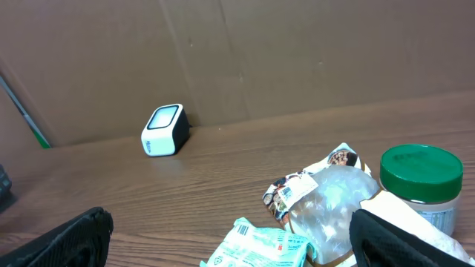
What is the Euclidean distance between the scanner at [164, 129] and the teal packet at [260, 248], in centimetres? Somewhere around 38.2 cm.
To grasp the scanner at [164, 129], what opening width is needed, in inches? 4.7 in or so.
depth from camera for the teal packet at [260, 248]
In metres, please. About 0.265 m.
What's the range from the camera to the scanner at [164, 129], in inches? I'd say 22.2 in.
